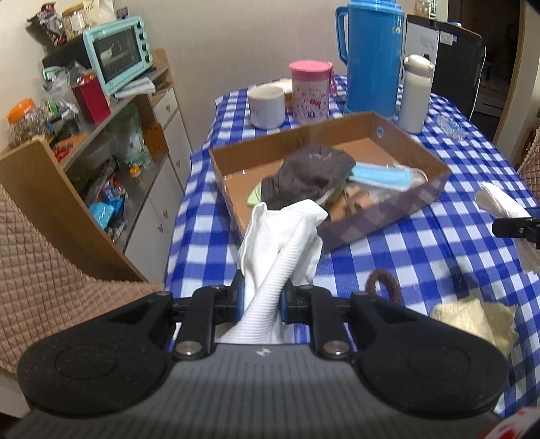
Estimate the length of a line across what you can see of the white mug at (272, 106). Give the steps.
Actual span: about 7.7 cm
Opposite edges: (249, 108), (285, 106)
Apparent span = sqrt((285 - 249)^2 + (108 - 106)^2) = 36 px
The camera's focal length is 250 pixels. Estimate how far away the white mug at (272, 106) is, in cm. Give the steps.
Distance = focal length * actual span / apparent span = 250 * 7.7 / 36 = 53.5 cm
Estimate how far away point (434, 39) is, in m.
0.652
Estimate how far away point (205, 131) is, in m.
1.364
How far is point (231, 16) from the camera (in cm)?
88.9
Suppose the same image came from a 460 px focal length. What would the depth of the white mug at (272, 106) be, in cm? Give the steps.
Distance = focal length * actual span / apparent span = 460 * 7.7 / 36 = 98.4 cm
